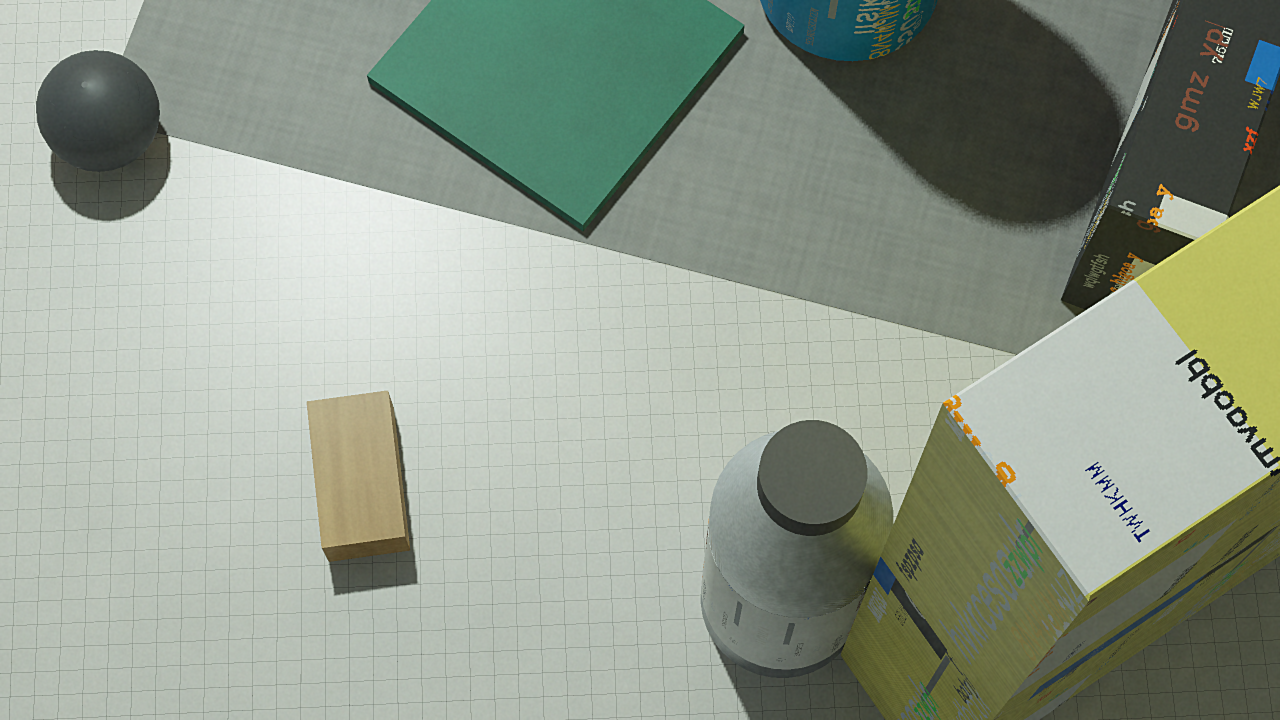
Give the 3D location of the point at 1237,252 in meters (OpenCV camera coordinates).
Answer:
(0.136, -0.025, 0.532)

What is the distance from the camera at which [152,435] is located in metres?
0.808

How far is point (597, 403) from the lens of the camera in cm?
81.2

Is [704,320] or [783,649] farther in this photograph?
[704,320]

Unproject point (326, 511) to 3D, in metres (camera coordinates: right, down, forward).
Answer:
(-0.105, 0.051, 0.779)

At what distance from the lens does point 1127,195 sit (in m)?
0.743

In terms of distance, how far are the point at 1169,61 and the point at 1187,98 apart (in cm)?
1.4

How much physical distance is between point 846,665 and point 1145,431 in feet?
0.924

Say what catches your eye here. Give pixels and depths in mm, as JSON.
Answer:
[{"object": "bottle", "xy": [792, 548], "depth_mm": 660}, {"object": "block", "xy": [357, 476], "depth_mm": 783}]

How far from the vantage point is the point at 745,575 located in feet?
2.225

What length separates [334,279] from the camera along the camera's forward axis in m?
0.827

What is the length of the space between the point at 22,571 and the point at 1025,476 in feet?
1.339

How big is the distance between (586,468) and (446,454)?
1.92 inches

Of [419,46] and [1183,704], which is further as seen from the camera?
[419,46]

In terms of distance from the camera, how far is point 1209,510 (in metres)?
0.512

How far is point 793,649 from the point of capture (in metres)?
0.736

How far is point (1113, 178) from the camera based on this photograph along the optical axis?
30.46 inches
